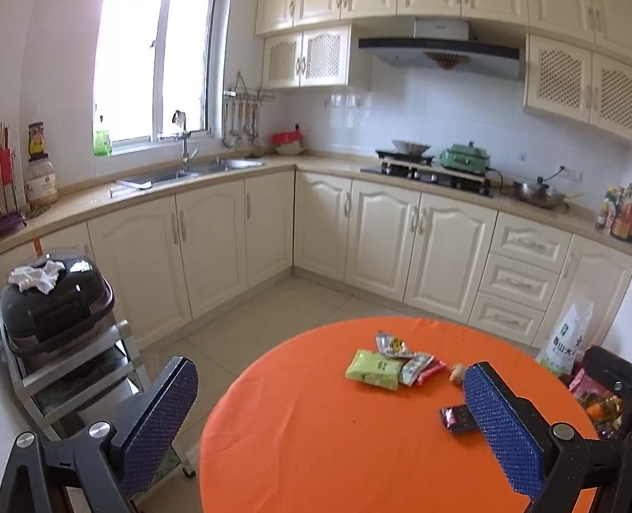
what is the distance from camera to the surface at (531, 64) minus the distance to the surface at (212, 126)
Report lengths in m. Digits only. -0.930
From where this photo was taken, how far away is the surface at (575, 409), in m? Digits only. 0.322
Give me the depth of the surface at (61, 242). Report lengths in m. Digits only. 0.952
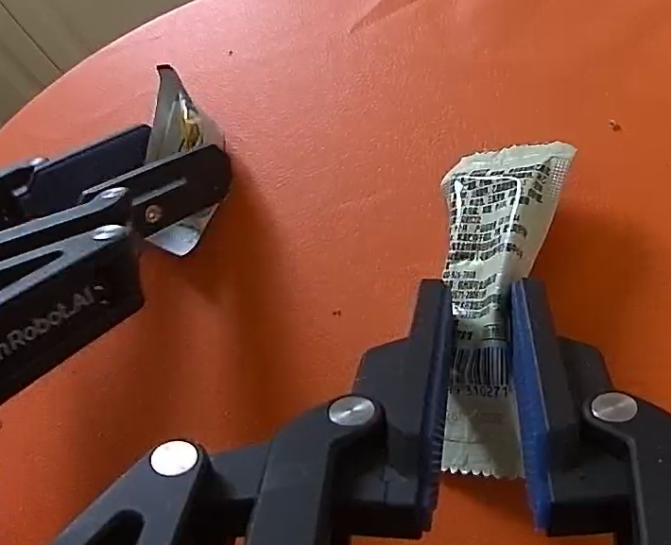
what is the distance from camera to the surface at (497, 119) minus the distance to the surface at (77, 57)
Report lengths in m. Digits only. -1.013
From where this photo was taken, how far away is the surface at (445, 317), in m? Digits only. 0.108
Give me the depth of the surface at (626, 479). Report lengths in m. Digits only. 0.067
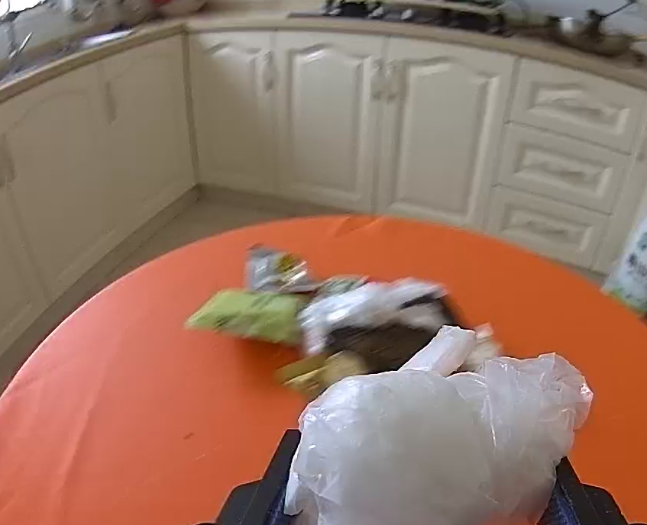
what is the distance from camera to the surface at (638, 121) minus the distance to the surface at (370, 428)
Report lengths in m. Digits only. 1.060
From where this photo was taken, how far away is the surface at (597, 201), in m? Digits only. 1.337
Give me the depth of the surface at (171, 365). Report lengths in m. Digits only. 0.355
